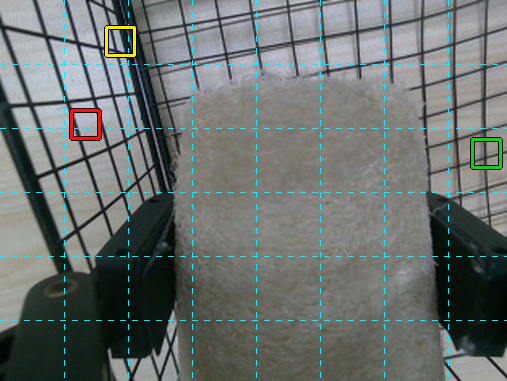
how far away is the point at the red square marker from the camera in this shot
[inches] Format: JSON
{"estimate_in": 5.6}
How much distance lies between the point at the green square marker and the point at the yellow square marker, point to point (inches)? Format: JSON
{"estimate_in": 6.2}
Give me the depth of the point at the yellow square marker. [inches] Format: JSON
{"estimate_in": 5.3}
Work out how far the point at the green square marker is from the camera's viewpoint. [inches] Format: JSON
{"estimate_in": 5.9}
